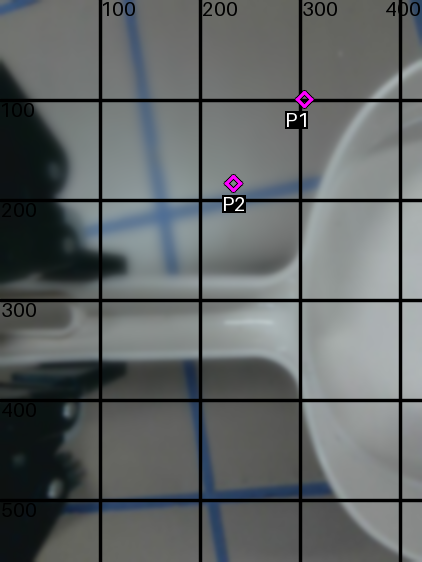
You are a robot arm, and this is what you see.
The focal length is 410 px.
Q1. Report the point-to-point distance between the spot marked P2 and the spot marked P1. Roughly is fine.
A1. 4 inches

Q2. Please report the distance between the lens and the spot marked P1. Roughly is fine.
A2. 13 inches

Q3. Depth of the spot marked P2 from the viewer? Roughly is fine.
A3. 13 inches

